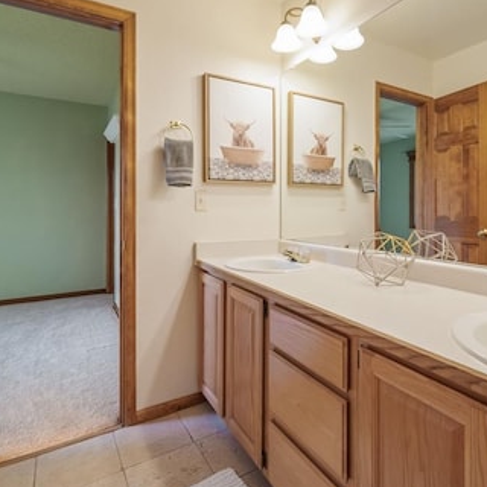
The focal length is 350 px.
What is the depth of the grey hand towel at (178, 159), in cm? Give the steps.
Edges: (178, 138), (177, 187)
Actual size ≈ 25.9 cm
Apparent size = √((178 - 177)² + (187 - 138)²) = 49 px
Depth = focal length · actual size / apparent size = 350 · 25.9 / 49 = 185.0 cm
